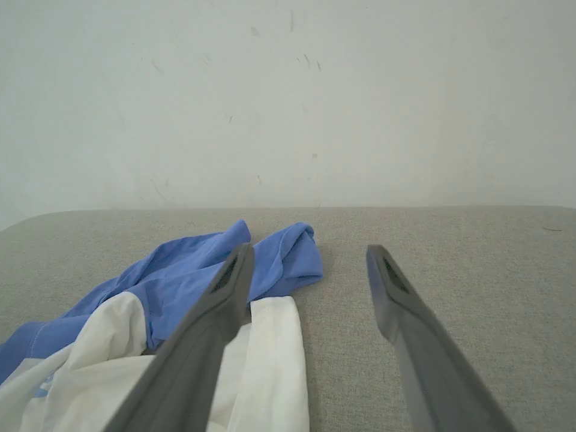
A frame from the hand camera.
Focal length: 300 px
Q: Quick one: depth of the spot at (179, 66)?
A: 0.546 m.
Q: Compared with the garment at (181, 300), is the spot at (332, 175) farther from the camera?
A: Yes.
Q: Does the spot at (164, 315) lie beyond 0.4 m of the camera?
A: No.
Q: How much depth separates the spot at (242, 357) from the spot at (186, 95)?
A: 0.334 m.
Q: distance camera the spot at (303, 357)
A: 0.225 m.
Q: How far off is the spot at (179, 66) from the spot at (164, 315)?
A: 0.462 m.
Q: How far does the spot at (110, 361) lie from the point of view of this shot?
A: 0.239 m.
